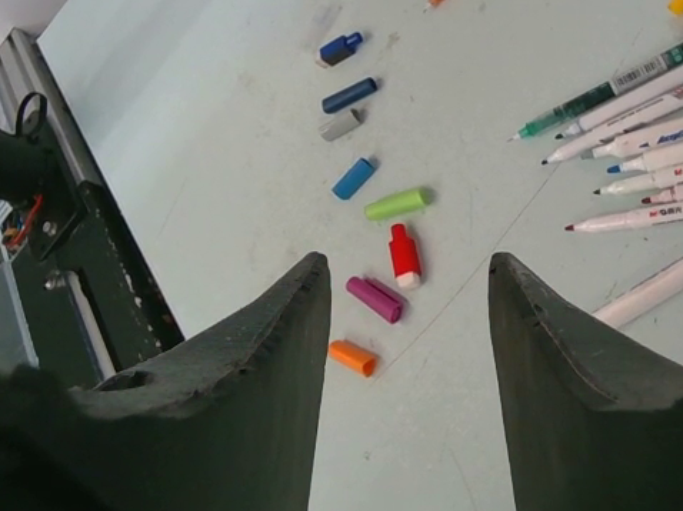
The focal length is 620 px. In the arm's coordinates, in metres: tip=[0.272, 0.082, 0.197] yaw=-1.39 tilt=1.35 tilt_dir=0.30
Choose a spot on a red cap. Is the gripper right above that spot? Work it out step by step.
Red cap: at (403, 251)
Where the gripper would land: (605, 370)
Error right in the picture ~ -0.106 m
Error up in the picture ~ 0.077 m
Picture right, in the arm's axes = (cos(yaw), sin(yaw)) = (cos(-1.39), sin(-1.39)) = (0.180, -0.984)
Picture up, in the arm's axes = (-sin(yaw), cos(yaw)) = (0.984, 0.180)
Move = error right * picture right + error up * picture up = -0.106 * (0.180, -0.984) + 0.077 * (0.984, 0.180) = (0.057, 0.118) m
Target = tip + move = (0.272, 0.082) + (0.057, 0.118) = (0.329, 0.200) m
Length of the move = sqrt(0.057**2 + 0.118**2) = 0.131 m
Lined up (within 0.02 m)? 0.131 >= 0.02, so no
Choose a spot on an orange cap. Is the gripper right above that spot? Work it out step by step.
Orange cap: at (349, 354)
Where the gripper would land: (605, 370)
Error right in the picture ~ -0.147 m
Error up in the picture ~ 0.021 m
Picture right, in the arm's axes = (cos(yaw), sin(yaw)) = (cos(-1.39), sin(-1.39)) = (0.180, -0.984)
Picture up, in the arm's axes = (-sin(yaw), cos(yaw)) = (0.984, 0.180)
Move = error right * picture right + error up * picture up = -0.147 * (0.180, -0.984) + 0.021 * (0.984, 0.180) = (-0.006, 0.148) m
Target = tip + move = (0.272, 0.082) + (-0.006, 0.148) = (0.266, 0.230) m
Length of the move = sqrt((-0.006)**2 + 0.148**2) = 0.148 m
Lined up (within 0.02 m)? 0.148 >= 0.02, so no
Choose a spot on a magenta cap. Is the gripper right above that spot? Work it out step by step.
Magenta cap: at (373, 294)
Where the gripper would land: (605, 370)
Error right in the picture ~ -0.128 m
Error up in the picture ~ 0.055 m
Picture right, in the arm's axes = (cos(yaw), sin(yaw)) = (cos(-1.39), sin(-1.39)) = (0.180, -0.984)
Picture up, in the arm's axes = (-sin(yaw), cos(yaw)) = (0.984, 0.180)
Move = error right * picture right + error up * picture up = -0.128 * (0.180, -0.984) + 0.055 * (0.984, 0.180) = (0.031, 0.136) m
Target = tip + move = (0.272, 0.082) + (0.031, 0.136) = (0.303, 0.218) m
Length of the move = sqrt(0.031**2 + 0.136**2) = 0.139 m
Lined up (within 0.02 m)? 0.139 >= 0.02, so no
